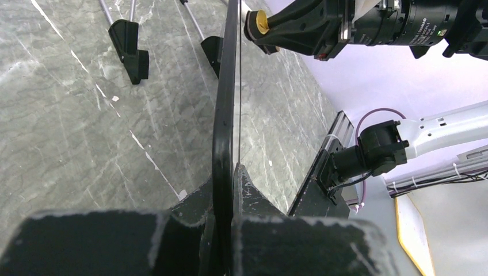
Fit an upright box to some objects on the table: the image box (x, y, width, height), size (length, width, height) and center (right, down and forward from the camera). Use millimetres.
- black plastic bracket: [108, 19, 41, 66], [73, 14, 37], [-128, -97, 275] mm

